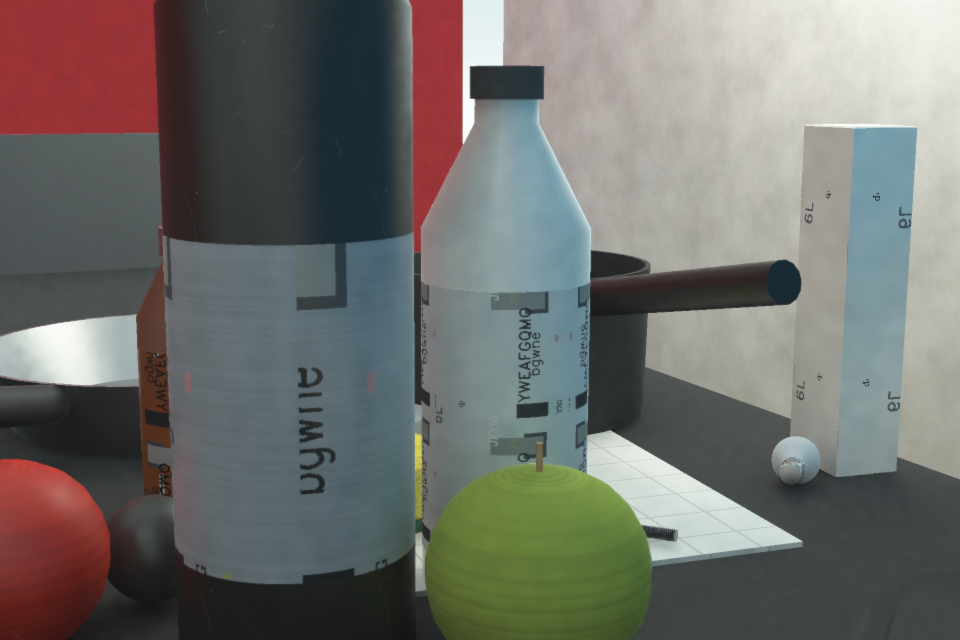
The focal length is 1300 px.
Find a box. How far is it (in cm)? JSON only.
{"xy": [853, 293], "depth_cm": 68.8}
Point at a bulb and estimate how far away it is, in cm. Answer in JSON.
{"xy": [796, 460], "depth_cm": 67.4}
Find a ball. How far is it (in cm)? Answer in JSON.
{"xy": [143, 549], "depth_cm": 50.4}
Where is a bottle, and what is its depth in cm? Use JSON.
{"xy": [502, 300], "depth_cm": 50.1}
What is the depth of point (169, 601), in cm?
53.3
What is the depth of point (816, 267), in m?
0.711
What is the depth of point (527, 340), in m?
0.504
